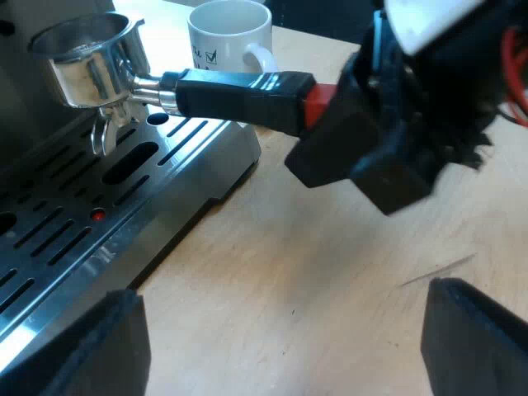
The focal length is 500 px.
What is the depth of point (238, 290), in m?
0.368
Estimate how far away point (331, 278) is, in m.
0.375
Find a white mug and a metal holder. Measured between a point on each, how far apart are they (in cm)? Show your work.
White mug: pixel (227, 38), depth ≈ 45.5 cm
Metal holder: pixel (87, 66), depth ≈ 27.4 cm
Offset across the image ≈ 9.8 cm
Depth offset = 45.5 - 27.4 = 18.1 cm
Distance = √(offset across the image² + depth offset²) = √(9.8² + 18.1²) = 20.6 cm
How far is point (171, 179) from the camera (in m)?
0.371
